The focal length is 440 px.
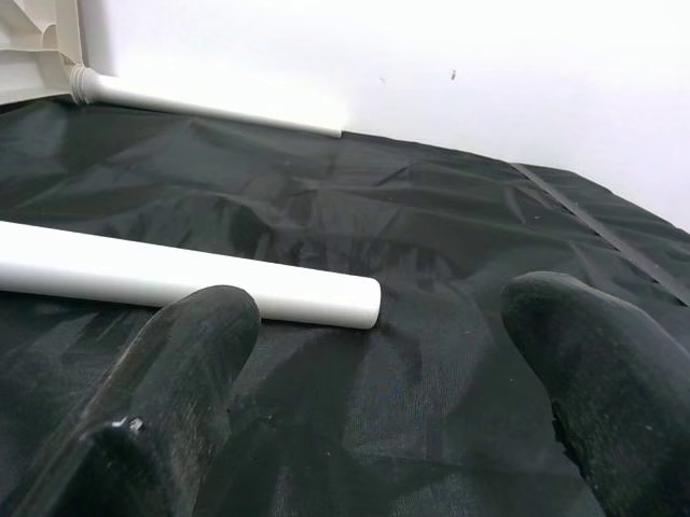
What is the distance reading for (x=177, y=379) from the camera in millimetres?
63

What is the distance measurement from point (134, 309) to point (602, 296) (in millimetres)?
186

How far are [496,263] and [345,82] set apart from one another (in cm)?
43.4

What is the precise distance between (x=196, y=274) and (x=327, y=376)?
72 mm

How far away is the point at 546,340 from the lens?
0.085 m

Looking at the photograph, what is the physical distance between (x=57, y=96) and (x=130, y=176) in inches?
10.88

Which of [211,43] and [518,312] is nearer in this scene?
[518,312]

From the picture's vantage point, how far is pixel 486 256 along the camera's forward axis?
0.309 m

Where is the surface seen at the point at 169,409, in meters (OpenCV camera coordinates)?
(-0.024, 0.022, 0.060)

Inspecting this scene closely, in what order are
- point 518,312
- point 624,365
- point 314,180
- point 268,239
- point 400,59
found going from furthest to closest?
1. point 400,59
2. point 314,180
3. point 268,239
4. point 518,312
5. point 624,365

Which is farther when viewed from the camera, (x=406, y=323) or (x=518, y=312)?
(x=406, y=323)

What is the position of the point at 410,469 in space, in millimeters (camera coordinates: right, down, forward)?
(25, 81, 160)

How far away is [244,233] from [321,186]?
129 mm

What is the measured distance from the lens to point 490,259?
306 millimetres

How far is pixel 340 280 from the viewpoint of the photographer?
0.207 meters

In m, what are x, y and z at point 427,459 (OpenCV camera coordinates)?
(0.032, 0.079, 0.165)

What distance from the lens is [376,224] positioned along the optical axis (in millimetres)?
323

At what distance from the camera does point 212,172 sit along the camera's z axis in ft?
1.278

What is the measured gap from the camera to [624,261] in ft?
1.130

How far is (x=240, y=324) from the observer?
0.282ft

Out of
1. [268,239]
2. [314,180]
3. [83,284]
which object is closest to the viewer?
[83,284]

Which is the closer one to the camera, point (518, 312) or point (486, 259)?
point (518, 312)

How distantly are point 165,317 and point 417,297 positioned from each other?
193 mm
